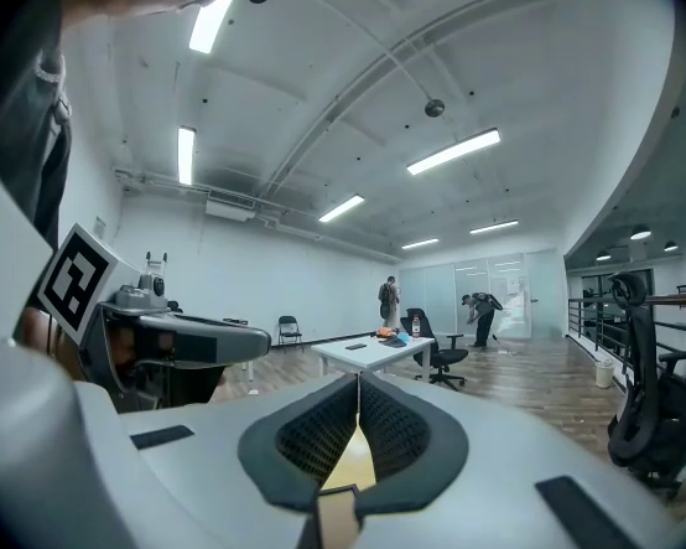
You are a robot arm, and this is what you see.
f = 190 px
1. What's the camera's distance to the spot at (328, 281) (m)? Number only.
5.419
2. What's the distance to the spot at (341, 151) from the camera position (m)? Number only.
3.065
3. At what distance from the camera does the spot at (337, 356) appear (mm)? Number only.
1213
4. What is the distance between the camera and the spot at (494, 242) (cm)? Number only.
467.9
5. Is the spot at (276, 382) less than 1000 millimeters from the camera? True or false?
False
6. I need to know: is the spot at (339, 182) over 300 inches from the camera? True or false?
False
